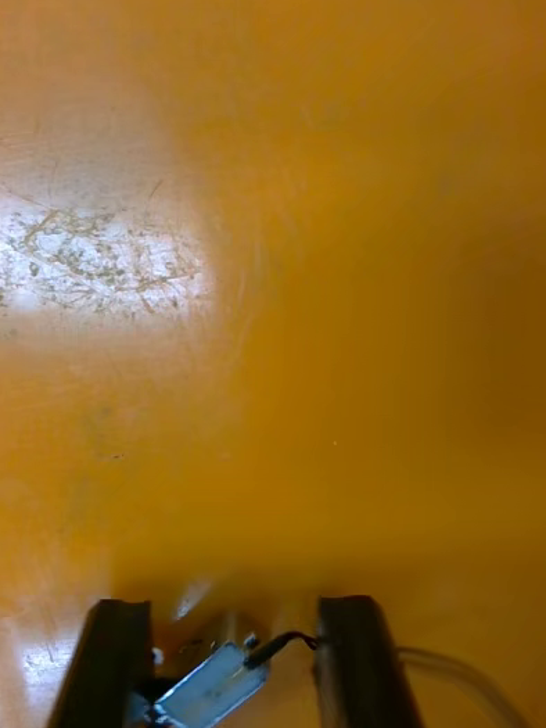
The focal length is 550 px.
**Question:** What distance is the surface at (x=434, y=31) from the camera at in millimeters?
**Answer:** 89 mm.

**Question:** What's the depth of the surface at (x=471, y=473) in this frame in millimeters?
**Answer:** 104 mm.

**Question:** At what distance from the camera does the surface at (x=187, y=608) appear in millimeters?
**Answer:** 106 mm.

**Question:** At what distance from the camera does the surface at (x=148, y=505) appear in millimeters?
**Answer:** 101 mm.

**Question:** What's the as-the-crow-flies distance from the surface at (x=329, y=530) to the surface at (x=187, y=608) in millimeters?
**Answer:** 32 mm.

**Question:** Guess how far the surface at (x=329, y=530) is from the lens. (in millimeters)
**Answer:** 104 mm.

